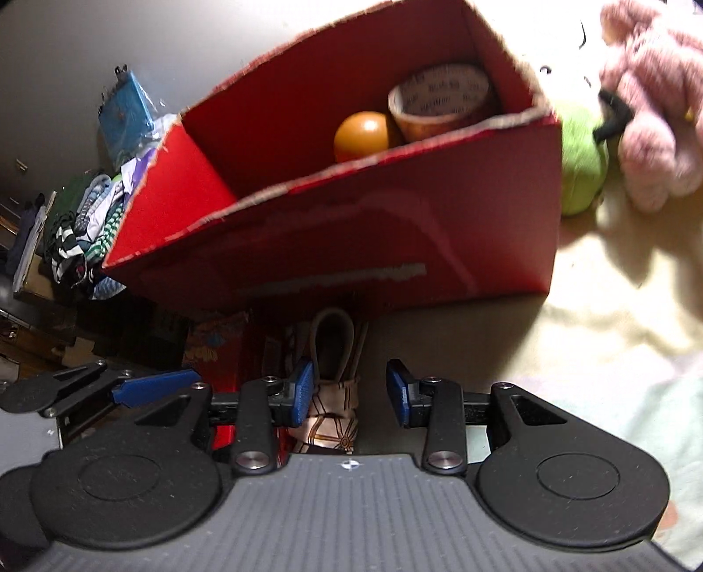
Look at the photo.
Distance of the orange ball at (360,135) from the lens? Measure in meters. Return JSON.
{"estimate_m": 0.232}

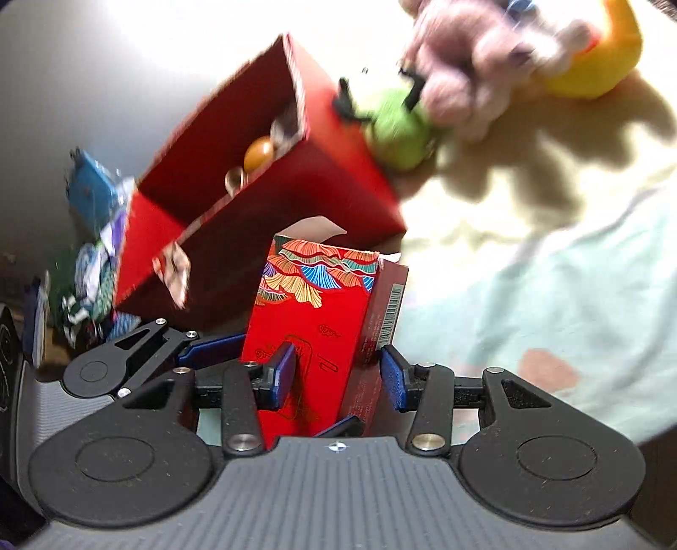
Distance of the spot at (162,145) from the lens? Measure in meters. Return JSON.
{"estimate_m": 0.758}

